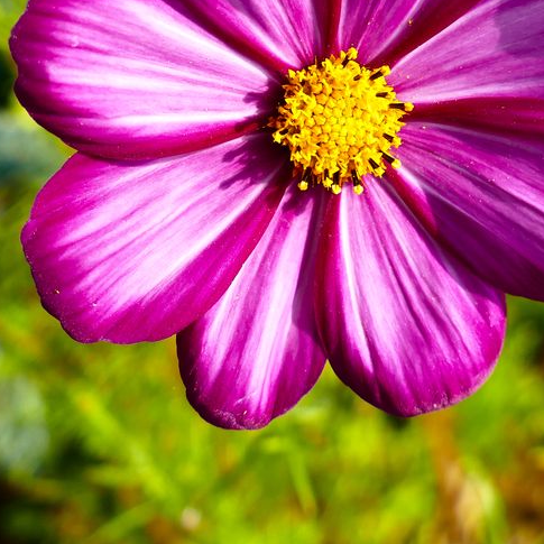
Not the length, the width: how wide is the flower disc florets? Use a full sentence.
In reality, the flower disc florets is 1.5 cm wide.
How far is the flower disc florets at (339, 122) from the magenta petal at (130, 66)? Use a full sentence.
distance from the flower disc florets at (339, 122) to the magenta petal at (130, 66) is roughly 2.4 cm
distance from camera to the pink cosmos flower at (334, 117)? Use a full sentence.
Measured from the camera, the pink cosmos flower at (334, 117) is 13.0 cm away.
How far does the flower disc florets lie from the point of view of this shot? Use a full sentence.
In this image, the depth of the flower disc florets is roughly 13.0 cm.
